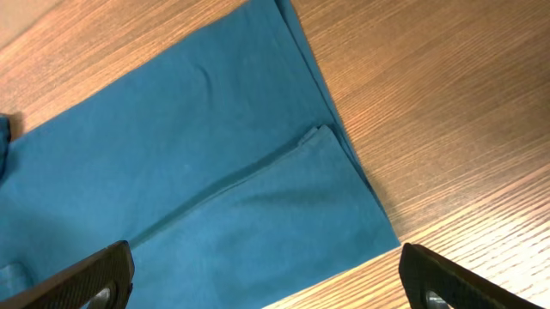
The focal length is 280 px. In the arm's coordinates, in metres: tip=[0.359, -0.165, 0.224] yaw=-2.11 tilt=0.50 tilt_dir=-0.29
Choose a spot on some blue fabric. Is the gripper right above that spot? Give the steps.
Blue fabric: at (198, 166)
Going straight down, the gripper lands at: (300, 195)
Error right in the picture ≈ -0.128 m
Error up in the picture ≈ 0.034 m
Picture right, in the arm's axes = (cos(yaw), sin(yaw)) = (cos(-2.11), sin(-2.11)) = (-0.513, -0.858)
Picture up, in the arm's axes = (-sin(yaw), cos(yaw)) = (0.858, -0.513)
Move = error right · picture right + error up · picture up = -0.128 · (-0.513, -0.858) + 0.034 · (0.858, -0.513) = (0.095, 0.092) m
Goal = tip + move = (0.359, -0.165) + (0.095, 0.092) = (0.454, -0.073) m
Length of the move = √(0.095² + 0.092²) = 0.132 m
Lined up (within 0.02 m)? 0.132 ≥ 0.02, so no
